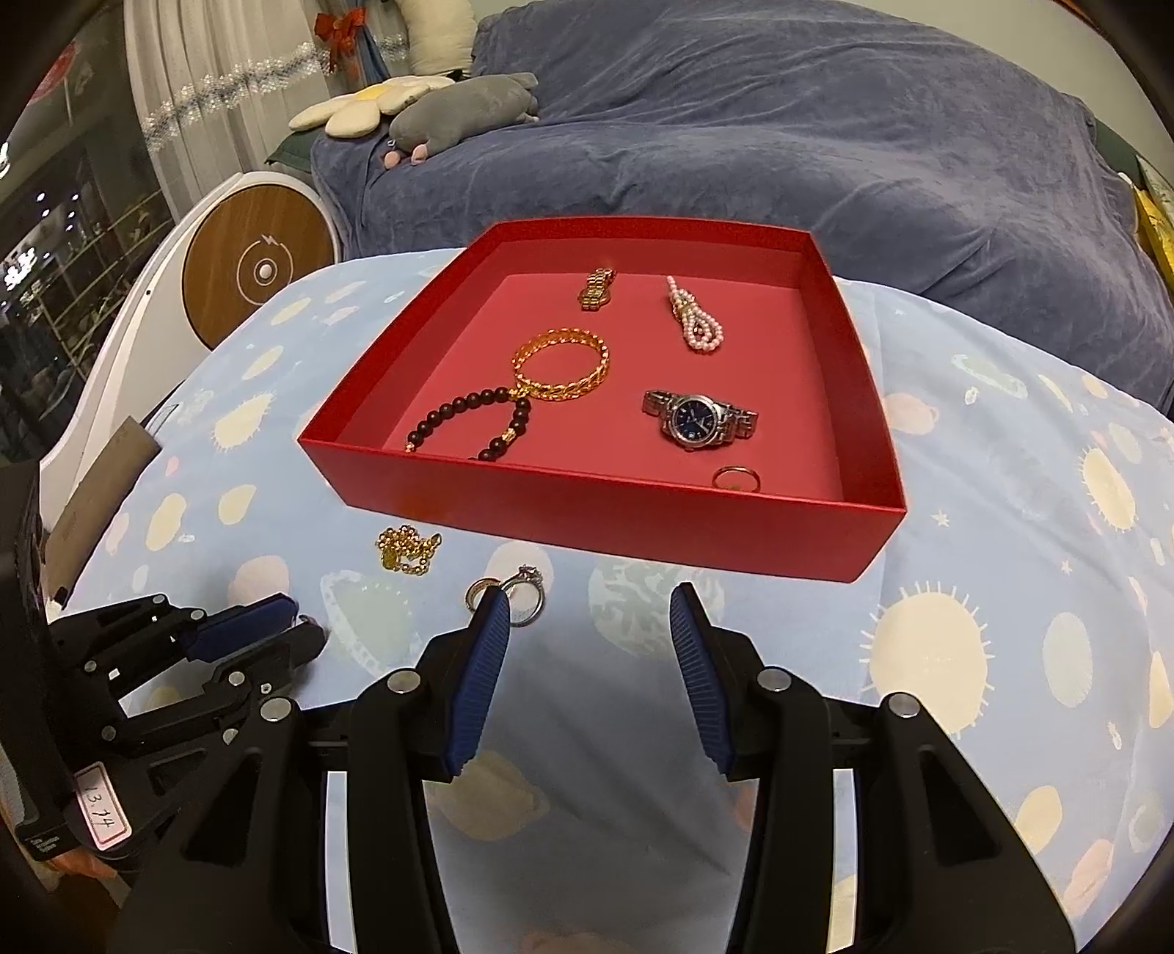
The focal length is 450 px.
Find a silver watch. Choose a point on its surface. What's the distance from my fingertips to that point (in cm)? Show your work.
Where the fingertips would meet: pixel (591, 601), depth ≈ 12.9 cm
Silver watch: pixel (698, 422), depth ≈ 19.9 cm
Forward = object depth - fingertip depth = 19.9 - 12.9 = 7.0 cm
Right of the fingertips ≈ 4.9 cm
Down from the fingertips ≈ -6.1 cm
Distance = √(forward² + right² + down²) = √(7.0² + 4.9² + (-6.1)²) = 10.5 cm
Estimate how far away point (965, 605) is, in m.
0.135
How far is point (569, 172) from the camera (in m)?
0.713
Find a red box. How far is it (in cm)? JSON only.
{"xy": [507, 279], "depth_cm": 33.6}
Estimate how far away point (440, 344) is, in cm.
27.1
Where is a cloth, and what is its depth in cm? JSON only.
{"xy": [845, 137], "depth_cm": 66.2}
